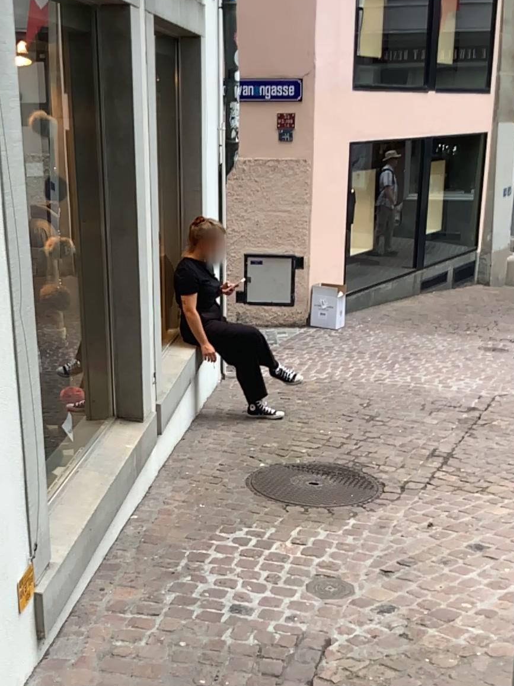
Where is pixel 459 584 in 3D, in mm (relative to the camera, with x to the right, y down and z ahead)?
(798, 949, 3680)

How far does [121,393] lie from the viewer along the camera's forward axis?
4.66m

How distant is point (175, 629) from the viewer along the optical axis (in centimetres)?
333

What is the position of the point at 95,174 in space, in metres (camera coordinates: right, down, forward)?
(-0.74, -0.76, 4.37)

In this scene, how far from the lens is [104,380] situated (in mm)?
4613

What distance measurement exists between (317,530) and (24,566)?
1.70 metres

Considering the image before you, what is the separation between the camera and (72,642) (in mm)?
3199

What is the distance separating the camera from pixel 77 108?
4279mm

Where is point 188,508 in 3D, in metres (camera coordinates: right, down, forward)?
(-0.33, 0.81, 4.56)

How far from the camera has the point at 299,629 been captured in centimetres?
335

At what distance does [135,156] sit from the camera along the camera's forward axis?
4447 millimetres

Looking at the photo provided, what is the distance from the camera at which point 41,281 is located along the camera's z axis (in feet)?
13.7

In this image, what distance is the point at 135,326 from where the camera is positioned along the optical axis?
4649 millimetres
